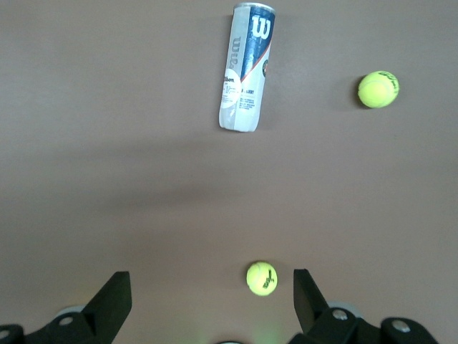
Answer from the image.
- can pixel: 246,66
